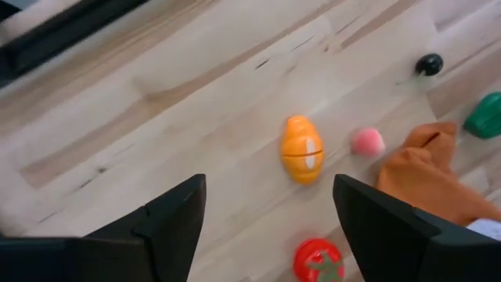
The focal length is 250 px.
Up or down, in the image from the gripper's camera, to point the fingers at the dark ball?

up

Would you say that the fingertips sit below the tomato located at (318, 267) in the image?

no

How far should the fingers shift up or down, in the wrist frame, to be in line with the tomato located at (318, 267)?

down by 15.3 cm

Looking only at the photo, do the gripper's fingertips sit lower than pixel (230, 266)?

no

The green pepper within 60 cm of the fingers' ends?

yes

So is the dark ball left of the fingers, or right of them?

right

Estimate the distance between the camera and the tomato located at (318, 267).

25.9 cm

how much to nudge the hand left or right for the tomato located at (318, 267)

right by 5.8 cm

